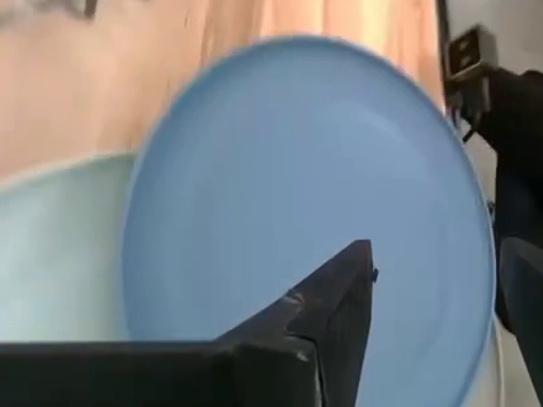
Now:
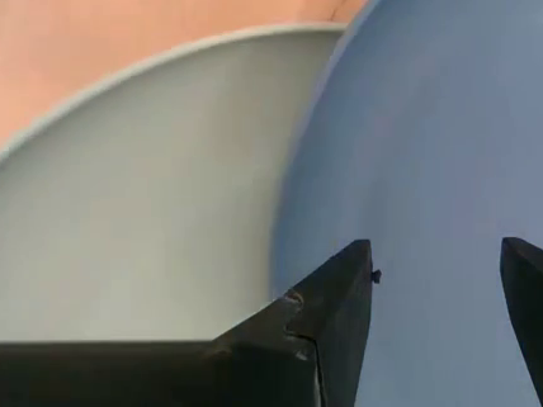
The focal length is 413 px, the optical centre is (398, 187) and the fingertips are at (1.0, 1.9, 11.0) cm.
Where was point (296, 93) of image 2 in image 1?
[109, 206]
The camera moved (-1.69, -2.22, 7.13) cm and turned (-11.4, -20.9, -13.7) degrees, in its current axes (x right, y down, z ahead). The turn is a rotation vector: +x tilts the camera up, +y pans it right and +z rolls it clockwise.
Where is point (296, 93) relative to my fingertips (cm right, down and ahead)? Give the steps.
Match in image 1: (109, 206)
Lens distortion: small, but the parallax is too slight for a reliable depth
Depth ≈ 16.6 cm
Right of the camera = (x − centre x) × depth ÷ focal length = (296 − 398) × 16.6 ÷ 413 = -4.1 cm
Down from the camera = (y − centre y) × depth ÷ focal length = (93 − 187) × 16.6 ÷ 413 = -3.8 cm
From the fingertips = (right, down, depth) − fingertips = (-4.1, -3.8, 16.6) − (1.0, 1.9, 11.0) = (-5.1, -5.7, 5.6) cm
Between the fingers? no
